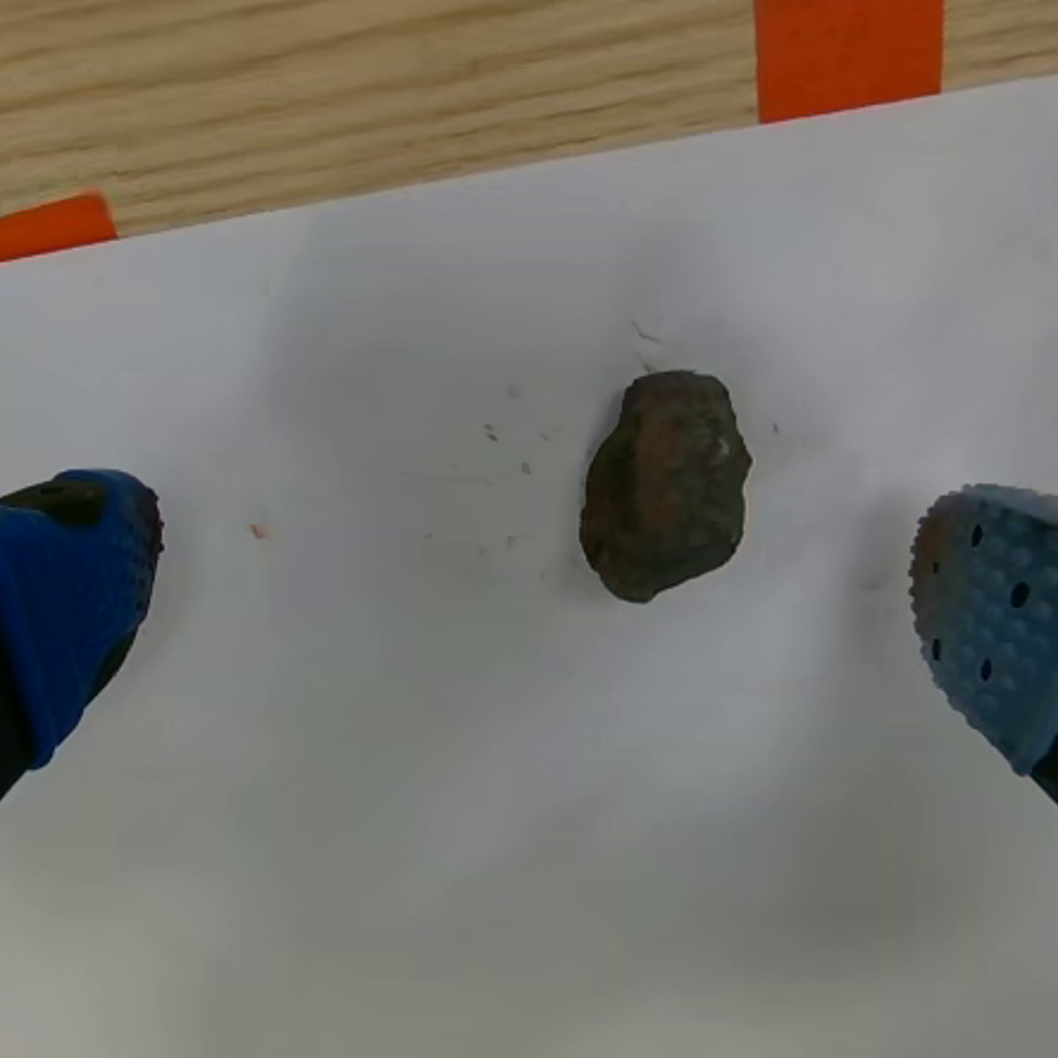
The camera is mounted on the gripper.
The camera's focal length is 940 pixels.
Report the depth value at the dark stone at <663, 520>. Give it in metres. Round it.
0.11 metres
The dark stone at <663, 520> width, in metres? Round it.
0.02 metres
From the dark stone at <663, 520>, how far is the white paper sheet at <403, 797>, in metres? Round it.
0.08 metres
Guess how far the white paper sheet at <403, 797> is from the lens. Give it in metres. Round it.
0.16 metres
